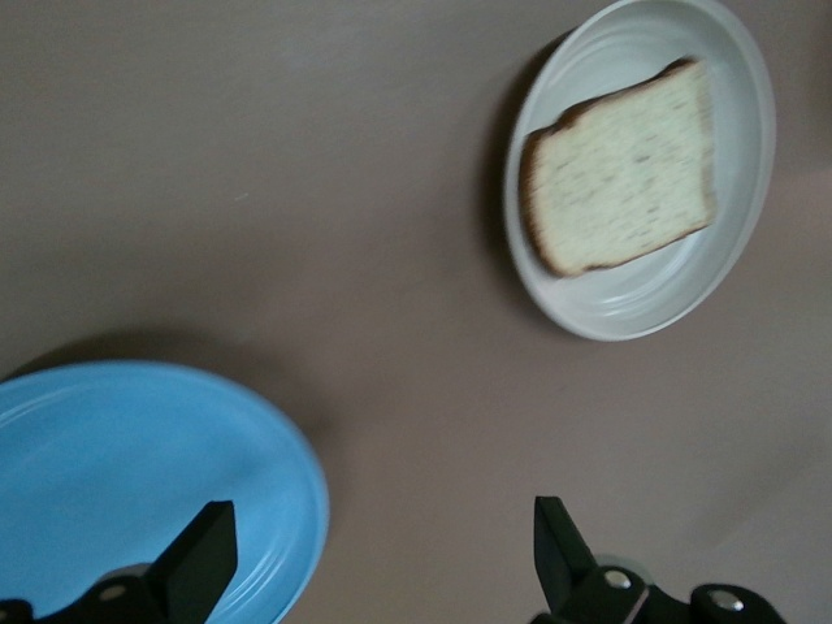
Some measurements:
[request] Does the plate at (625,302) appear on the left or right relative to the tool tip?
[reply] Right
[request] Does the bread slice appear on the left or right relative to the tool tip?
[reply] Right
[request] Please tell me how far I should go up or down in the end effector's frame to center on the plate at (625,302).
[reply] 0.057 m up
